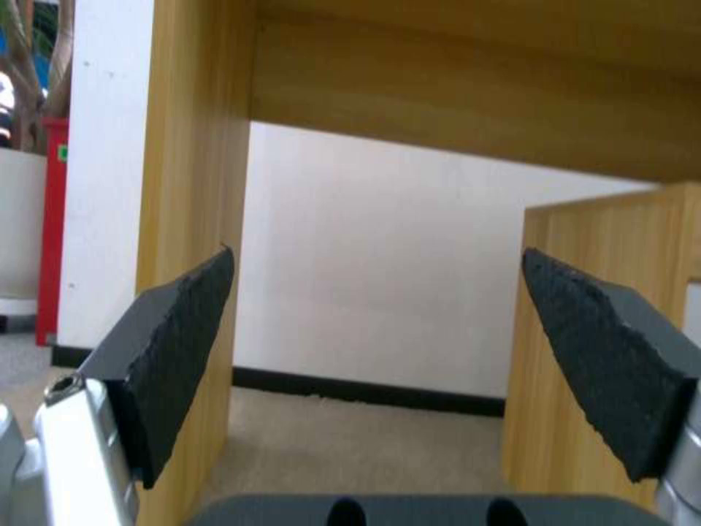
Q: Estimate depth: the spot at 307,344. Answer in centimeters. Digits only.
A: 110.3
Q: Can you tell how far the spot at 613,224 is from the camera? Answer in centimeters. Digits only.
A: 56.5
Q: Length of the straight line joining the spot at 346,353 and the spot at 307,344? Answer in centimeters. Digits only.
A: 12.6
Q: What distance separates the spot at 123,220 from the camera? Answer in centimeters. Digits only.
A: 104.4
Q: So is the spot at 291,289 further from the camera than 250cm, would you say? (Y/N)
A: N.
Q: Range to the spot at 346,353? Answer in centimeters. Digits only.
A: 111.3
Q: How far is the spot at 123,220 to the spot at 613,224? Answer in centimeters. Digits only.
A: 121.0
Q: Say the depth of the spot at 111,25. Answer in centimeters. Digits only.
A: 101.4
